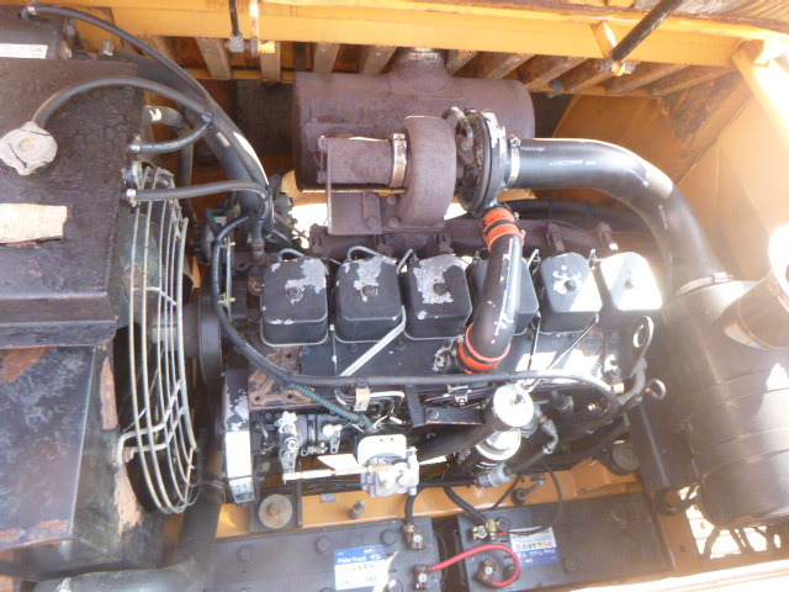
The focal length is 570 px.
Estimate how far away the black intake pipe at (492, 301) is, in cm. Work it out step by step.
Endpoints: (510, 209), (479, 372)
Real span ≈ 27.5 cm
Span in the image = sqrt((510 - 479)^2 + (372 - 209)^2) = 166 px
Depth = focal length * real span / span in the image = 570 * 27.5 / 166 = 94.4 cm
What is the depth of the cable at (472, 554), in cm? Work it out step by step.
Endpoints: (432, 564), (513, 583)
Real span ≈ 17.0 cm
Span in the image = sqrt((513 - 432)^2 + (583 - 564)^2) = 83 px
Depth = focal length * real span / span in the image = 570 * 17.0 / 83 = 116.7 cm
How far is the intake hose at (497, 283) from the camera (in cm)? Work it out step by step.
Endpoints: (510, 210), (479, 373)
Real span ≈ 27.5 cm
Span in the image = sqrt((510 - 479)^2 + (373 - 210)^2) = 166 px
Depth = focal length * real span / span in the image = 570 * 27.5 / 166 = 94.4 cm
